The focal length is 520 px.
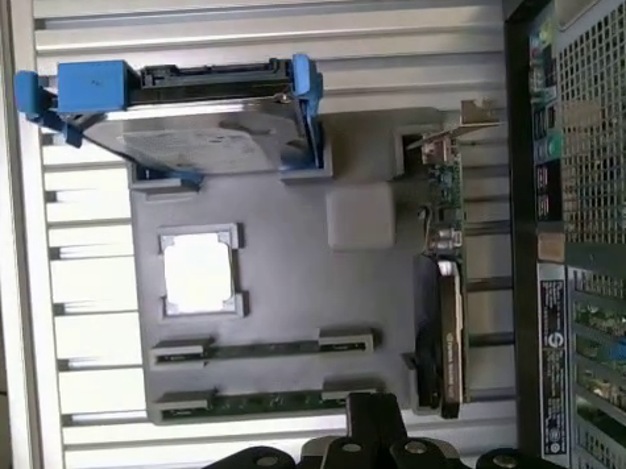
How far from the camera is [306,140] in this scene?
0.897 feet

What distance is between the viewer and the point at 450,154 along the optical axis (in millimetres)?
278

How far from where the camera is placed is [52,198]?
0.374 m

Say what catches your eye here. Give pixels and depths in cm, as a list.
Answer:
- upright green expansion card (446, 198): 28.7 cm
- ram (265, 403): 34.7 cm
- grey holder tray (360, 210): 21.6 cm
- square processor (199, 275): 34.4 cm

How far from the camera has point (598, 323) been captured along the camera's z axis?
0.965 ft

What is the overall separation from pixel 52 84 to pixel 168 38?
0.091m

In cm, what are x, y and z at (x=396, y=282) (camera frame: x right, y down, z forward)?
(5.7, 3.3, 35.1)

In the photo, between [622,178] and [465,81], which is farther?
[465,81]

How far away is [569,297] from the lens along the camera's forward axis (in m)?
0.336

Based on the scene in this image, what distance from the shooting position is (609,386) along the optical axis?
28.6cm

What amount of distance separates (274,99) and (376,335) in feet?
0.642

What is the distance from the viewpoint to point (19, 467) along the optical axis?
368mm

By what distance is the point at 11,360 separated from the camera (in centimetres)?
37.0

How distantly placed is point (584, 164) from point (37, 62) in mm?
364

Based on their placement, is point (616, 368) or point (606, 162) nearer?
point (606, 162)

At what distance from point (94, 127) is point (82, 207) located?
16.2 centimetres

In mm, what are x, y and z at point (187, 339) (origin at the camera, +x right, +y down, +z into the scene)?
(-85, 72, 356)

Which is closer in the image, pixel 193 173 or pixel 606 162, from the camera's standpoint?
pixel 606 162
